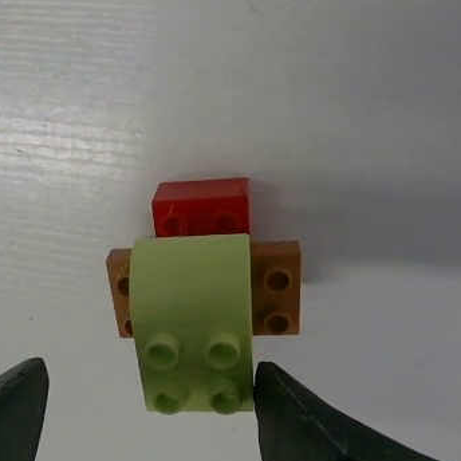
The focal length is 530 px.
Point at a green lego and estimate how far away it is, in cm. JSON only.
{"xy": [190, 296], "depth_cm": 13.7}
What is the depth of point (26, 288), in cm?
21.8
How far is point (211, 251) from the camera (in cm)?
13.9
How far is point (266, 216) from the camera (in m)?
0.188
